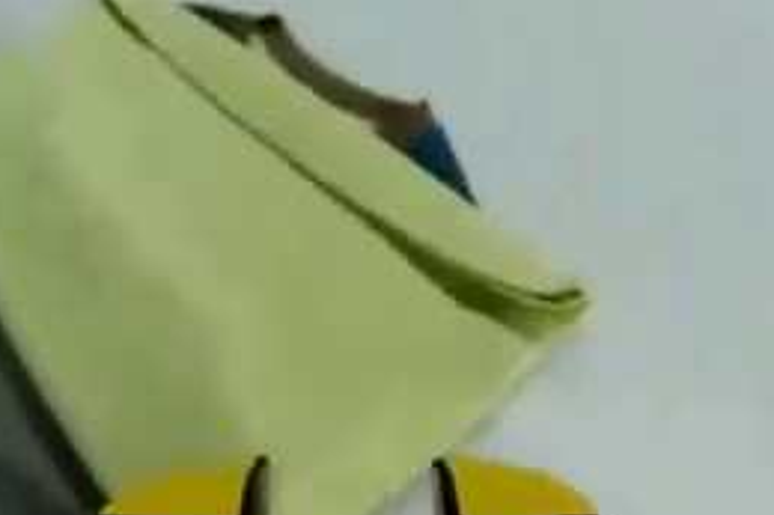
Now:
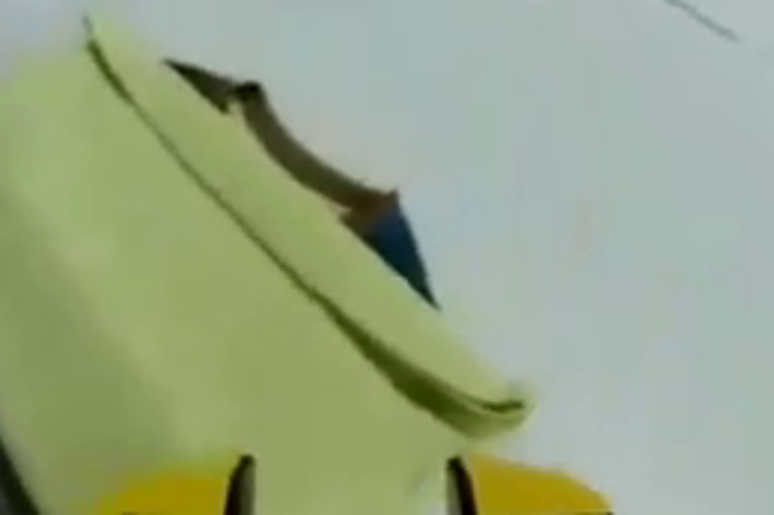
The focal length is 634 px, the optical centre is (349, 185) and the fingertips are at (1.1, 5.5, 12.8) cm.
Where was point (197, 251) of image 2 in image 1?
[231, 179]
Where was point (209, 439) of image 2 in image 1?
[255, 366]
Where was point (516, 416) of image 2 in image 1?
[574, 307]
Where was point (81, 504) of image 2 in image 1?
[127, 444]
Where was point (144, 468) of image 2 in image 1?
[172, 443]
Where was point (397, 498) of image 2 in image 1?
[459, 402]
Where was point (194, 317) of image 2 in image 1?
[233, 242]
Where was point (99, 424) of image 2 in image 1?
[141, 361]
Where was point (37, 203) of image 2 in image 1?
[64, 157]
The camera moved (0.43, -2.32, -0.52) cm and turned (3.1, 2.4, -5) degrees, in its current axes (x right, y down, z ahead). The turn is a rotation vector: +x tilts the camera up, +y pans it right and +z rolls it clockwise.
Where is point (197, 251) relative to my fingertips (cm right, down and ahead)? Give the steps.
Match in image 1: (231, 179)
Lens distortion: small
With the camera's turn undone = (231, 179) rotated by (-3.1, -2.4, 5) degrees = (203, 202)
Disparity in y = 202 − 251 = -49 px
Pixels from centre = 202 − 185 = 17 px
Depth = (focal length × move down − pixels from centre × move ahead) ÷ disparity = (634 × (-2.32) − 17 × (-0.52)) ÷ (-49) = (-1470.88 − (-8.84)) ÷ (-49) = -1462.04 ÷ (-49) = 29.8 cm
Right of the camera ≈ -7.3 cm
Down from the camera ≈ 3.2 cm
From the fingertips = (right, down, depth) − fingertips = (-7.3, 3.2, 29.8) − (1.1, 5.5, 12.8) = (-8.4, -2.3, 17.0) cm
Would closing now pinch that exact spot? no
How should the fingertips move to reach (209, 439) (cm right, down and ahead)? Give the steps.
Match in image 1: (255, 366)
Lens distortion: too large to triangulate
Estimated depth ≈ 21.7 cm
Right of the camera ≈ -5.1 cm
Down from the camera ≈ 9.4 cm
From the fingertips = (right, down, depth) − fingertips = (-5.1, 9.4, 21.7) − (1.1, 5.5, 12.8) = (-6.2, 3.9, 8.9) cm
Would closing now pinch that exact spot? no
